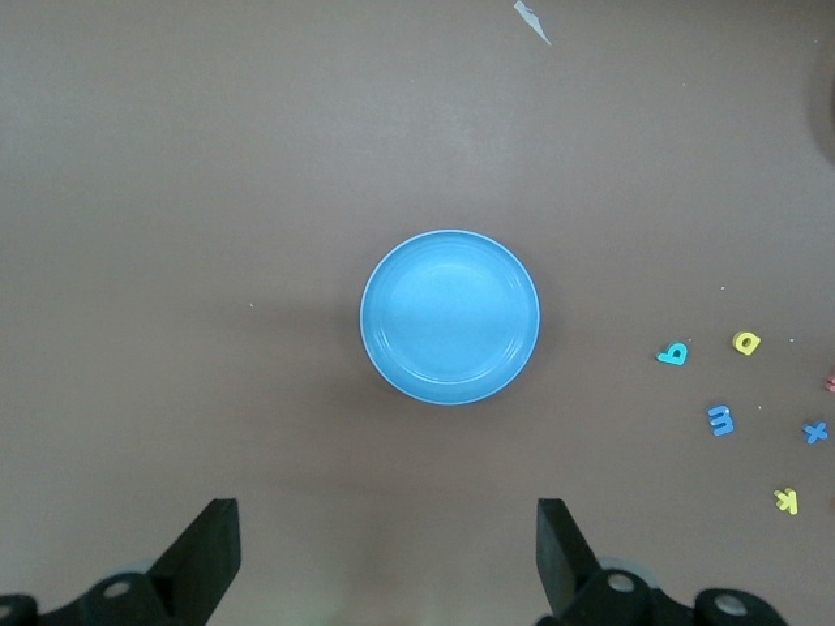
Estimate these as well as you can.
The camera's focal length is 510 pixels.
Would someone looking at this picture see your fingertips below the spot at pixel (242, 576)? No
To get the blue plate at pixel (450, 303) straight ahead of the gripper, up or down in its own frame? Up
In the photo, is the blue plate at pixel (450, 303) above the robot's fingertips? Yes
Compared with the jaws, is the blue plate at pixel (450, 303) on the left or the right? Right
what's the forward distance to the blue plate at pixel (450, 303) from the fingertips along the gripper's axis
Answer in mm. 409 mm
